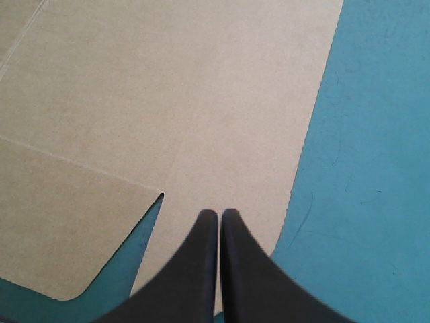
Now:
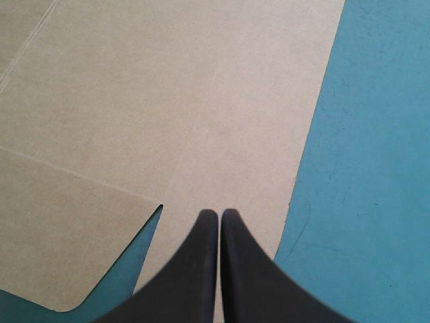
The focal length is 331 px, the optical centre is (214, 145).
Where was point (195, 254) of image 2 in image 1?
on the gripper
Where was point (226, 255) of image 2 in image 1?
on the gripper
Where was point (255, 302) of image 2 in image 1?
on the gripper
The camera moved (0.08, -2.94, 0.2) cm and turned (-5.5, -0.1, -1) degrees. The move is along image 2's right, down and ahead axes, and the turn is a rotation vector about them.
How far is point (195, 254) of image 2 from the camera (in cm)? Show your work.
In image 1: it moves with the camera, so can't triangulate
Depth by eye ~ 8.7 cm
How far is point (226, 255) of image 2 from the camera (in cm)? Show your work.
In image 1: it moves with the camera, so can't triangulate
Depth by eye ~ 9.4 cm
